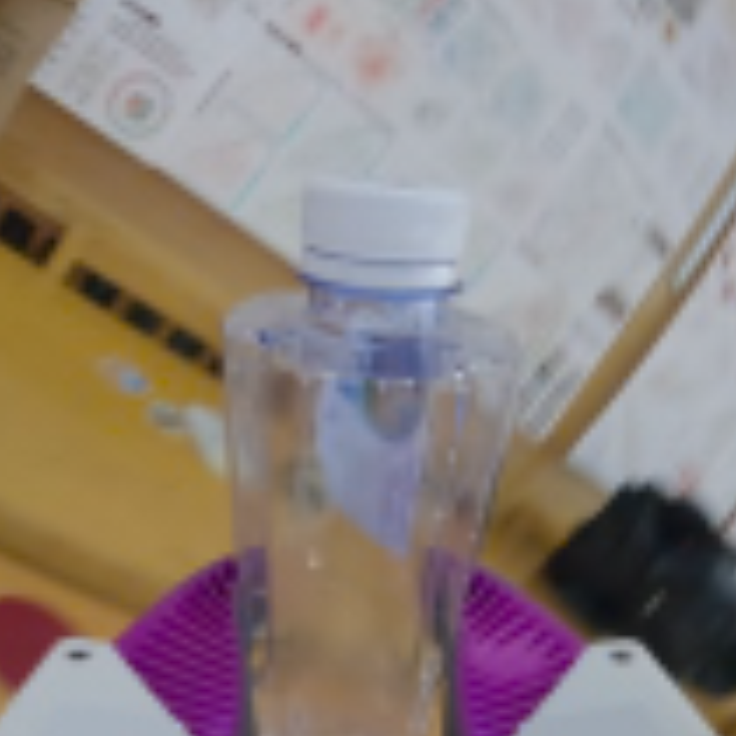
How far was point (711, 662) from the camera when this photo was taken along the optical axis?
3.528 ft

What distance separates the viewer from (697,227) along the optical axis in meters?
1.076

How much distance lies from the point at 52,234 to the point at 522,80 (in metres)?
0.725

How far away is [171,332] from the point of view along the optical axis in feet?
2.821

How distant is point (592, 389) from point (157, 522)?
903mm

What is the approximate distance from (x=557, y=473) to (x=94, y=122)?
105.8cm

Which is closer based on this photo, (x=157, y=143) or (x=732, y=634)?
(x=157, y=143)

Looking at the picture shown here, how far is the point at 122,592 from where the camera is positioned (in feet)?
1.361

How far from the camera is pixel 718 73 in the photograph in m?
0.952

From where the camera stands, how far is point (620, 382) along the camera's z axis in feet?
3.795

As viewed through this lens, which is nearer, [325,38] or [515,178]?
[325,38]

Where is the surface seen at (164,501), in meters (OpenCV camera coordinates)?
(-0.177, 0.119, 0.511)

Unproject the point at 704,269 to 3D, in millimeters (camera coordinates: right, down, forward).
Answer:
(698, -190, 1121)

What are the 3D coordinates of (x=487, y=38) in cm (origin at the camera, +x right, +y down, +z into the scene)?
(18.1, -48.2, 80.1)

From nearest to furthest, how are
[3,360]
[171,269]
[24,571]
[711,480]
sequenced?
[24,571] → [3,360] → [171,269] → [711,480]

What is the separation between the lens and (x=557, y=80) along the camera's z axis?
86.0cm

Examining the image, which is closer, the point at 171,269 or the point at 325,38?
the point at 325,38

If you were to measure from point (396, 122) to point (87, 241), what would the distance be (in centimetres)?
45.7

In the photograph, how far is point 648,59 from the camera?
0.893 meters

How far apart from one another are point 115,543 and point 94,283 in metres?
0.499

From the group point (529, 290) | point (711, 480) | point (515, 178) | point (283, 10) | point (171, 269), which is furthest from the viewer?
point (711, 480)

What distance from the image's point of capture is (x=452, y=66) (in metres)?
0.804

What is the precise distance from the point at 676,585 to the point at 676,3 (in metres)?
1.024
